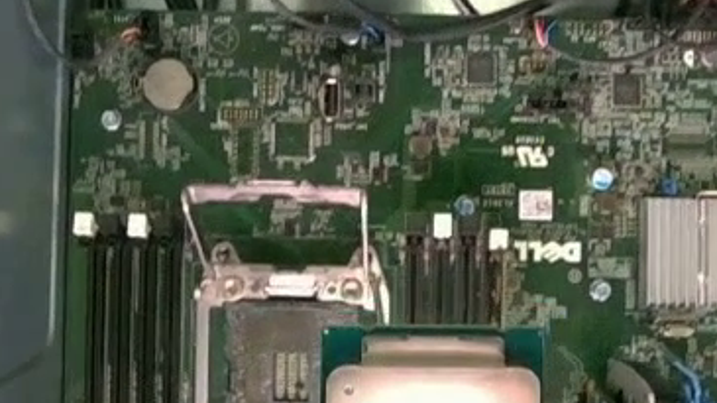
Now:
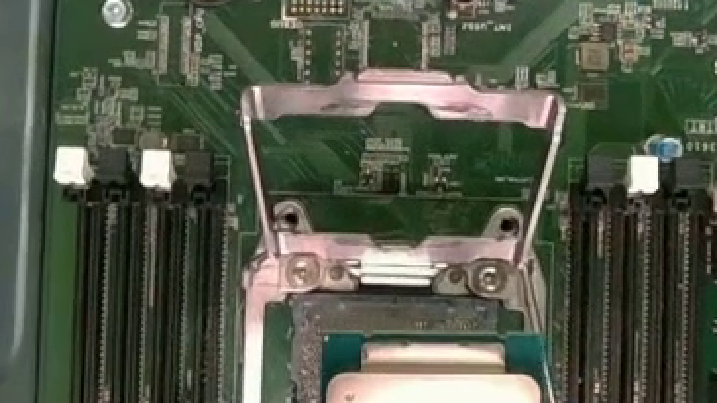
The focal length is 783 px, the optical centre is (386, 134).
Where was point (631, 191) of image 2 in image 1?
[436, 236]
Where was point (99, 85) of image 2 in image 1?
[100, 167]
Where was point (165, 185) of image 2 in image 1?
[143, 235]
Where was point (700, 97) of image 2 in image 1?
[492, 170]
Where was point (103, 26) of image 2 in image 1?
[102, 129]
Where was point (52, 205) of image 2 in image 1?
[71, 248]
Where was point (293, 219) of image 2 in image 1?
[227, 253]
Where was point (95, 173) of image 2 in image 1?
[99, 228]
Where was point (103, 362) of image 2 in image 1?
[105, 347]
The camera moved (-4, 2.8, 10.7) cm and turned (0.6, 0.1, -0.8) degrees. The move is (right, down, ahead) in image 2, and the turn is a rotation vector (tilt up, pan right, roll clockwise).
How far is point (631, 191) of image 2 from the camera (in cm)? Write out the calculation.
In image 1: (436, 236)
Lens distortion: small
With the camera's turn undone = (436, 236) rotated by (-0.6, -0.1, 0.8) degrees = (433, 245)
Shift in x = 433 - 631 = -198 px
Pixels from centre = 433 - 386 = 47 px
Depth = (focal length * move right - pixels from centre * move ahead) / shift = (783 * (-4) - 47 * 10.7) / (-198) = (-3132 - 502.9) / (-198) = -3634.9 / (-198) = 18.4 cm
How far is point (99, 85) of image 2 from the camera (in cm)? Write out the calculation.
In image 1: (100, 167)
Lens distortion: small
With the camera's turn undone = (100, 167) rotated by (-0.6, -0.1, 0.8) degrees = (98, 171)
Shift in y = 171 - 85 = 86 px
Pixels from centre = 171 - 134 = 37 px
Depth = (focal length * move down - pixels from centre * move ahead) / shift = (783 * 2.8 - 37 * 10.7) / 86 = (2192.4 - 395.9) / 86 = 1796.5 / 86 = 20.9 cm
